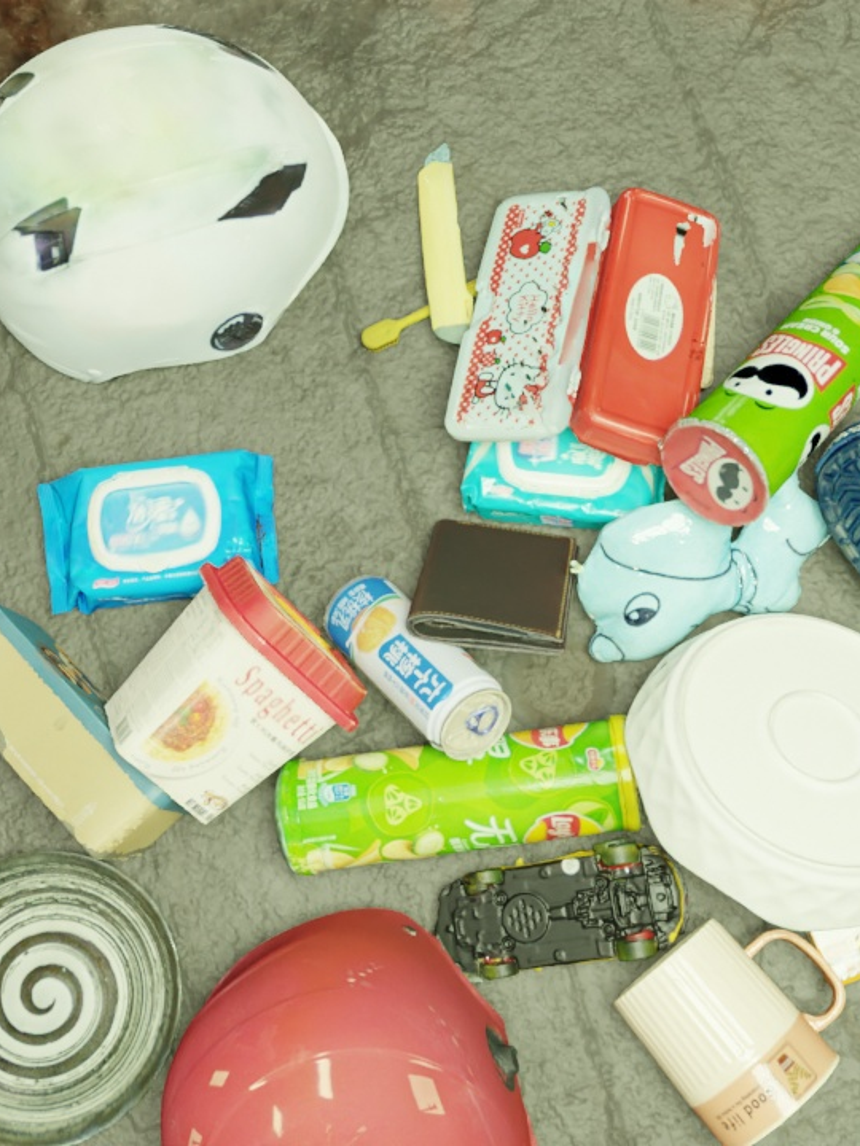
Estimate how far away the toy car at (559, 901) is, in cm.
88.3
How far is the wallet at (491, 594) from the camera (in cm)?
90.2
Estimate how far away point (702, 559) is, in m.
0.88
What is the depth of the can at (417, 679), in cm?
88.6
